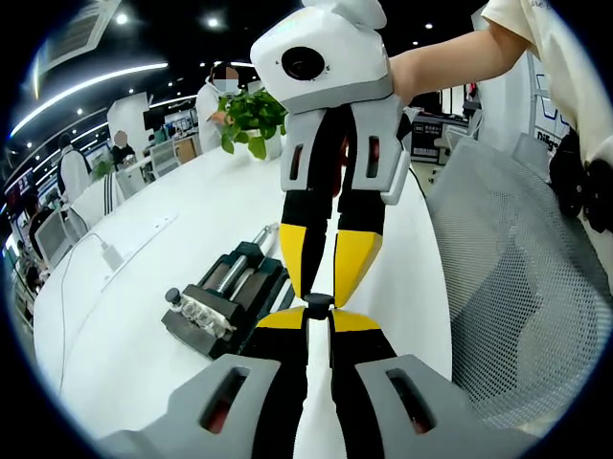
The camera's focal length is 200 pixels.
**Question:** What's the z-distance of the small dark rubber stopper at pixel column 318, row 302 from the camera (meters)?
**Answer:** Looks like 0.115 m.

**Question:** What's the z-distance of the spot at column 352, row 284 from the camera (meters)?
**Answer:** Looks like 0.107 m.

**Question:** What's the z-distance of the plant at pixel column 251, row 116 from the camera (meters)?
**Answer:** Looks like 0.595 m.

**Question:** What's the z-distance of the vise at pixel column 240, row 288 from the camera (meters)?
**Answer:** Looks like 0.211 m.

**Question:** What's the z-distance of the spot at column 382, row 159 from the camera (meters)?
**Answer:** Looks like 0.098 m.

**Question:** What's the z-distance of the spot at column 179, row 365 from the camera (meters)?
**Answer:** Looks like 0.143 m.

